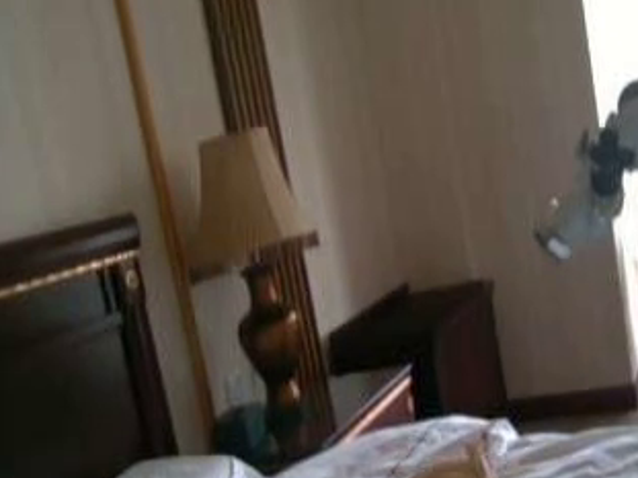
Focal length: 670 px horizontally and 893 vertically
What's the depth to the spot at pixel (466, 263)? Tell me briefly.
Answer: About 3.40 meters.
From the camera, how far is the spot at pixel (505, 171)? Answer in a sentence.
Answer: The depth is 3.28 meters.
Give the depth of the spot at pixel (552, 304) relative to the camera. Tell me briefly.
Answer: Maybe 3.19 meters.
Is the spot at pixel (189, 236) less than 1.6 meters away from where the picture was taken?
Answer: no
